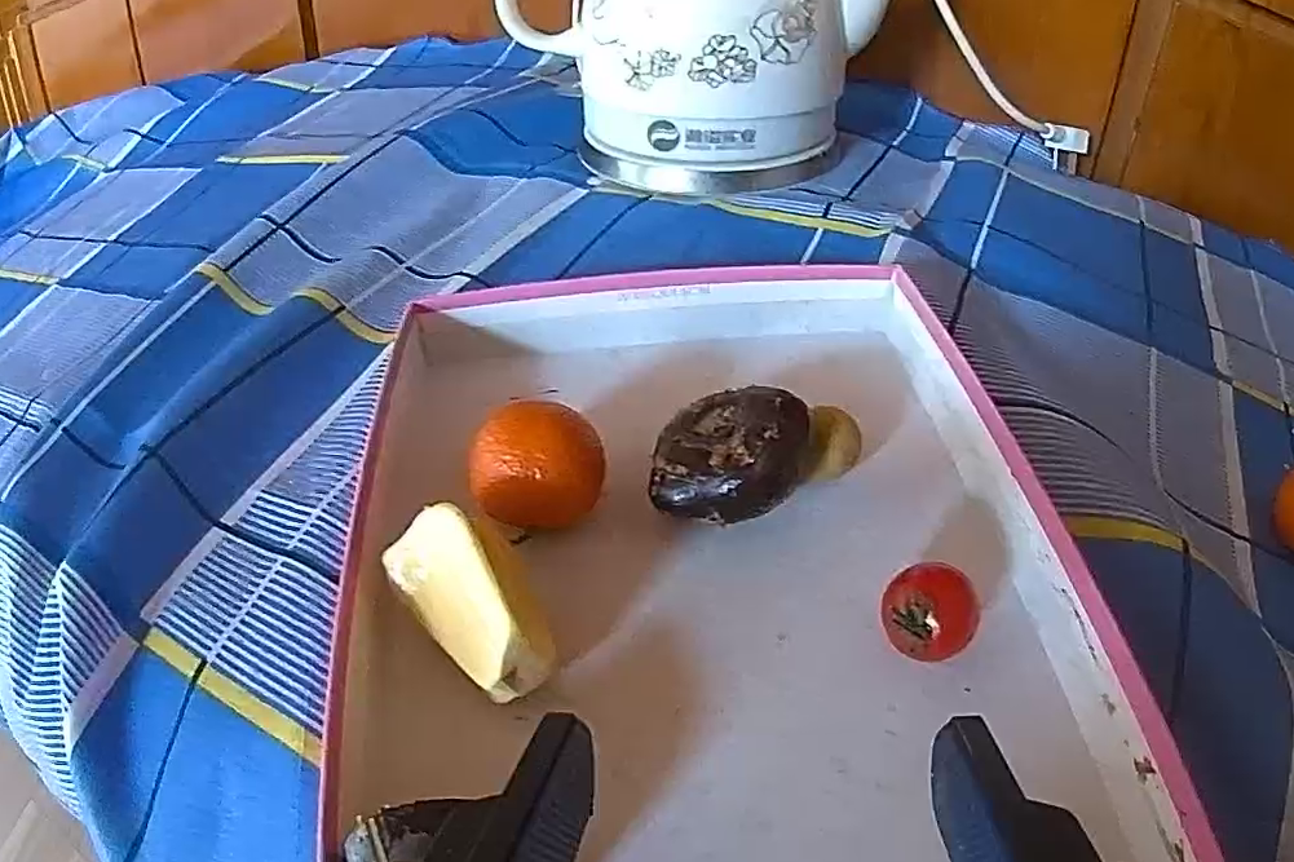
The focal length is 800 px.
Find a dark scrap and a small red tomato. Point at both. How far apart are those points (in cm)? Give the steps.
Dark scrap: at (385, 838), depth ≈ 13.2 cm
Small red tomato: at (931, 611), depth ≈ 19.4 cm
Difference in the image plane ≈ 12.1 cm
Depth difference = 19.4 - 13.2 = 6.2 cm
Straight-line distance = sqrt(difference in the image plane^2 + depth difference^2) = sqrt(12.1^2 + 6.2^2) = 13.6 cm
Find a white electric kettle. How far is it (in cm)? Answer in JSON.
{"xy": [709, 23], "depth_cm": 33.3}
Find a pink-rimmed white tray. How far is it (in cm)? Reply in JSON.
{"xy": [1041, 518], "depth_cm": 21.4}
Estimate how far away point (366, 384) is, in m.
0.276
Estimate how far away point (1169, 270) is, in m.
0.400
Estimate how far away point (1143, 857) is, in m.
0.169
